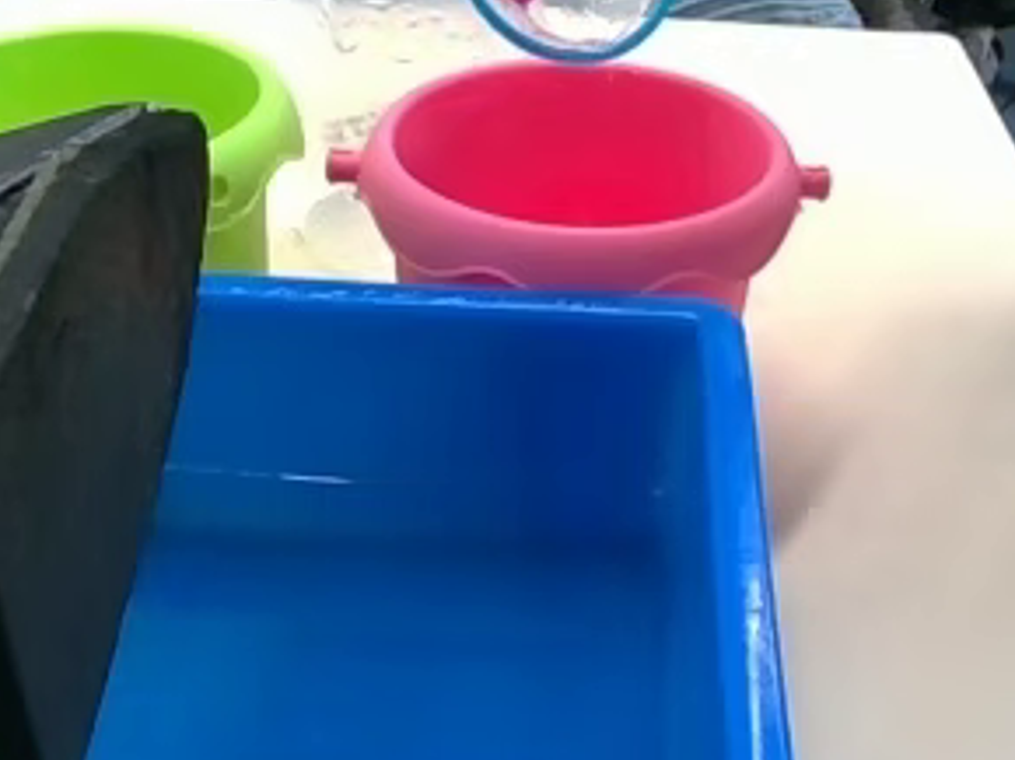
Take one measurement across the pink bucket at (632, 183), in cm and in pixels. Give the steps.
Physical size: about 12.9 cm
Endpoints: (330, 158), (808, 199)
Size in the image = sqrt((808 - 330)^2 + (199 - 158)^2) = 480 px
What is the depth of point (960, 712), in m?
0.320
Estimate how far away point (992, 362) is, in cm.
44.8
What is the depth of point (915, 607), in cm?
35.0
